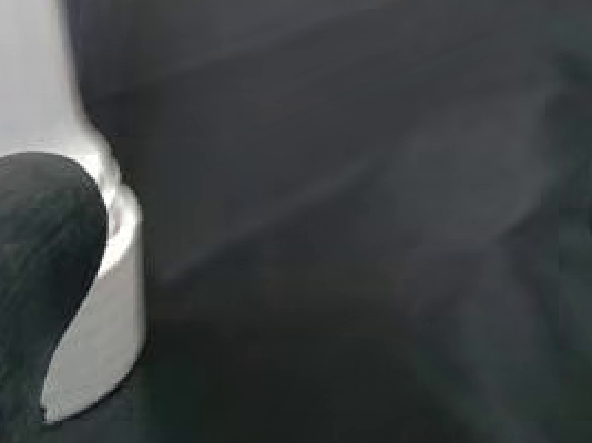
Checking: how far is the spot at (391, 246) from my camera right now, in cm? Format: JSON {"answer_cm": 22.6}
Estimate the camera's range to the spot at (180, 435). Give it in cm. Format: JSON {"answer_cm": 17.4}
Please report the distance between the lens and the spot at (83, 231). Give it in cm. Format: JSON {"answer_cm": 8.9}
The spot at (429, 145) is less than 40 cm from camera, true? Format: JSON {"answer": true}
Depth estimate for the spot at (400, 359), please. Give it in cm. Format: JSON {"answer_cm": 19.1}
Estimate how far from the lens the spot at (406, 262) is. Give it in cm. Format: JSON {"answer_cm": 22.1}
